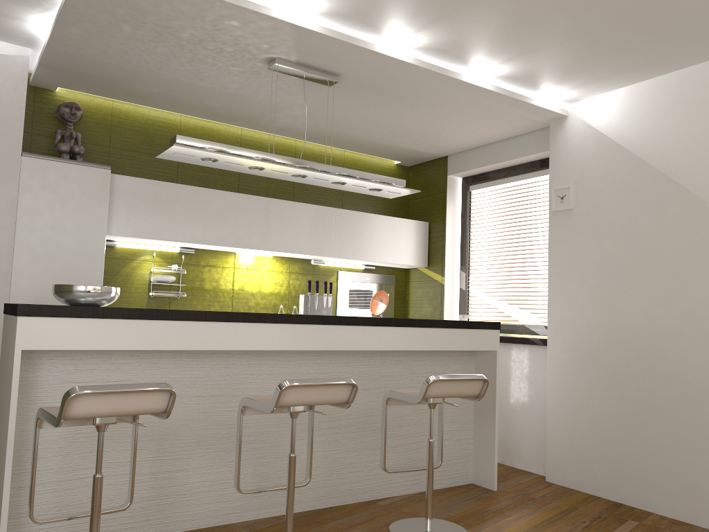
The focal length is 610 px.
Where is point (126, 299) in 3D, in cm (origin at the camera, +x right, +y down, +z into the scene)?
(-171, 25, 461)

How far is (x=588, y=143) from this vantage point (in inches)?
172

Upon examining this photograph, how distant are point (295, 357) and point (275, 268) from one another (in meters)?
1.85

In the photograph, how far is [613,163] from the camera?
4.19m

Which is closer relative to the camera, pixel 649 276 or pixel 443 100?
pixel 649 276

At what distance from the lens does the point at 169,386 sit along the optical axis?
2328 millimetres

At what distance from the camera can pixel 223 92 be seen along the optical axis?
14.1 ft

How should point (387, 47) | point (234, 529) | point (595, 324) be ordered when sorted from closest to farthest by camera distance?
point (234, 529) < point (387, 47) < point (595, 324)

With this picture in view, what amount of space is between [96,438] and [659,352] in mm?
3269

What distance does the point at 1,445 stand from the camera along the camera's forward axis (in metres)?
2.76

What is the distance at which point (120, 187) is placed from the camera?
430 centimetres

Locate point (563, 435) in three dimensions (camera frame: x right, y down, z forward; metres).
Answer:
(1.48, 1.20, 4.35)

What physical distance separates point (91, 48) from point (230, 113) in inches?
49.6

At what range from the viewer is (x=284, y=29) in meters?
3.32

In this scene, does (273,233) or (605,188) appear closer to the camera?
(605,188)

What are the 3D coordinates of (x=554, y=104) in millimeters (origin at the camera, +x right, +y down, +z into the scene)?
(1482, -1195, 4556)

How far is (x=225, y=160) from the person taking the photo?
11.4 feet

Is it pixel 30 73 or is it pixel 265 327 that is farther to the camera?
pixel 30 73

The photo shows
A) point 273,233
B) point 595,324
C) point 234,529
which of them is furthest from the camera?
point 273,233

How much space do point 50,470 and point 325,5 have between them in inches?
104

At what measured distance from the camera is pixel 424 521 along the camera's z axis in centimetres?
341

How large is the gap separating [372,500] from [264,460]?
81 centimetres

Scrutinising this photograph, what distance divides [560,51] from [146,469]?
328 centimetres
